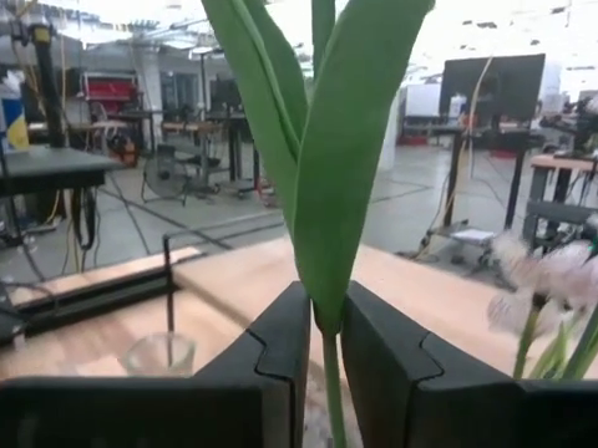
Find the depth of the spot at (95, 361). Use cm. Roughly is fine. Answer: 47 centimetres, roughly.
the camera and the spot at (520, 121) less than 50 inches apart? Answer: No.
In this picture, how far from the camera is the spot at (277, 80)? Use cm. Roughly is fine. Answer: I'd estimate 9 centimetres.
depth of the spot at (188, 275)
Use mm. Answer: The depth is 369 millimetres.
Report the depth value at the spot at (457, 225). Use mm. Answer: The camera is 3491 millimetres from the spot at (457, 225).
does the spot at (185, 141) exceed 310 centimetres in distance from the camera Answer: Yes.
